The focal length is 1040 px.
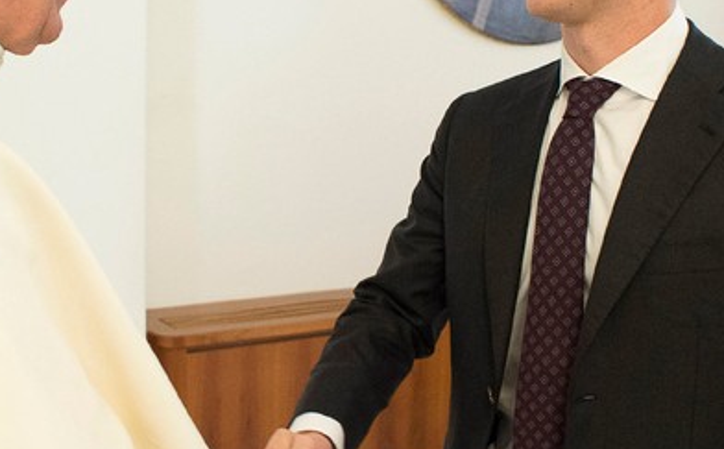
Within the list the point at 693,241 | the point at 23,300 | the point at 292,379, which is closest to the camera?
the point at 23,300

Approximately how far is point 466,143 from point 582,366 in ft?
1.52

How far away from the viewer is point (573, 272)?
155 centimetres

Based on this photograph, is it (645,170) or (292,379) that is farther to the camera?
(292,379)

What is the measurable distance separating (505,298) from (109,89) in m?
1.74

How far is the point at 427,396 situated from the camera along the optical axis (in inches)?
155

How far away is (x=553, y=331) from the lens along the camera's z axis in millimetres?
1543

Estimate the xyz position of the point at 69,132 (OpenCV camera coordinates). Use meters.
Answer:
(-0.85, -0.27, 2.93)

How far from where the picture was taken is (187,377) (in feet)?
11.0

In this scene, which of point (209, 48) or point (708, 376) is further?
point (209, 48)

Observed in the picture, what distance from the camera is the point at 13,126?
2.83 m

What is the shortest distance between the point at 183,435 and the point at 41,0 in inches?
22.3

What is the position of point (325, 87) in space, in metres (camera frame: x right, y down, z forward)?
(-0.15, -0.54, 4.12)

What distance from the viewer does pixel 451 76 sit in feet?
14.6

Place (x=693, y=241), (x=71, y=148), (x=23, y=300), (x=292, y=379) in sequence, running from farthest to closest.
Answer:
(x=292, y=379) > (x=71, y=148) > (x=693, y=241) > (x=23, y=300)

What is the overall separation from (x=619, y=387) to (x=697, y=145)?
349 mm

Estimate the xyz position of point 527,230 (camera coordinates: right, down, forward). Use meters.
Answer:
(0.25, 0.01, 1.64)

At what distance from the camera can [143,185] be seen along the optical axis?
306cm

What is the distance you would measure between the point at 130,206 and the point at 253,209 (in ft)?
3.17

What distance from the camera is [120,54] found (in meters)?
2.99

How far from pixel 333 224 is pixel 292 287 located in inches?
12.1

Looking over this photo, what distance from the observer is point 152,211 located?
3728mm

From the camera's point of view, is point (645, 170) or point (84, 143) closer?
point (645, 170)
